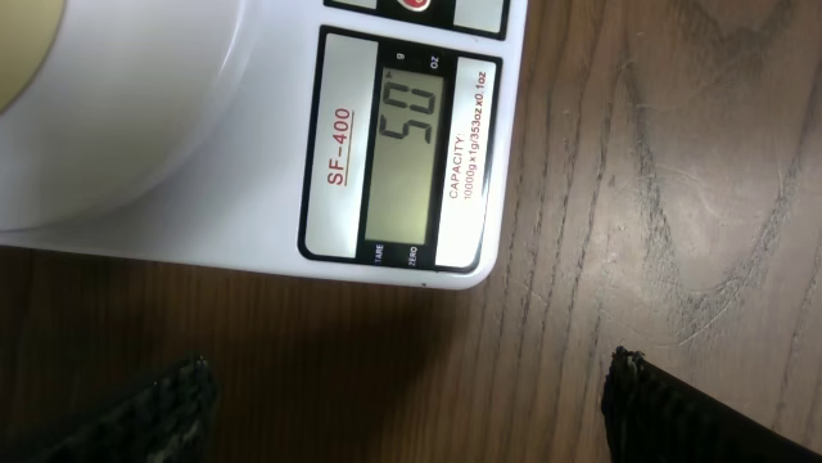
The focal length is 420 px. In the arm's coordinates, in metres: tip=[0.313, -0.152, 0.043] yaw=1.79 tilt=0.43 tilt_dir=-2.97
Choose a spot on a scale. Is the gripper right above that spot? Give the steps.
Scale: pixel (258, 135)
Going straight down, the gripper lands at: (407, 323)
Gap right in the image: about -0.043 m
Gap up in the image: about 0.061 m
Image right, in the arm's axes = (cos(yaw), sin(yaw)) = (cos(1.79), sin(1.79)) = (-0.217, 0.976)
Image up, in the arm's axes = (-sin(yaw), cos(yaw)) = (-0.976, -0.217)
Move = gap right * image right + gap up * image up = -0.043 * (-0.217, 0.976) + 0.061 * (-0.976, -0.217) = (-0.050, -0.055) m
New position = tip + move = (0.313, -0.152) + (-0.050, -0.055) = (0.263, -0.207) m
Distance to move = sqrt((-0.050)^2 + (-0.055)^2) = 0.074 m
Lined up (within 0.02 m)? 0.074 >= 0.02, so no
